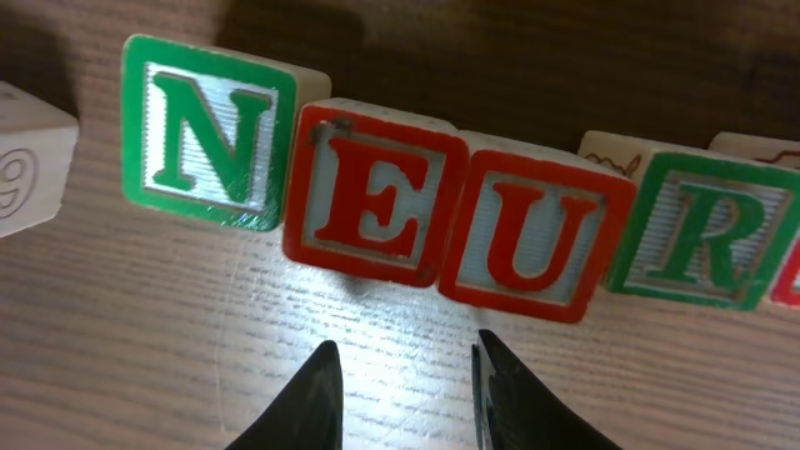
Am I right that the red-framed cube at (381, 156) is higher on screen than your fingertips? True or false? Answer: true
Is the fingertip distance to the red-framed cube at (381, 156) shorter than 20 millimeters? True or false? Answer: false
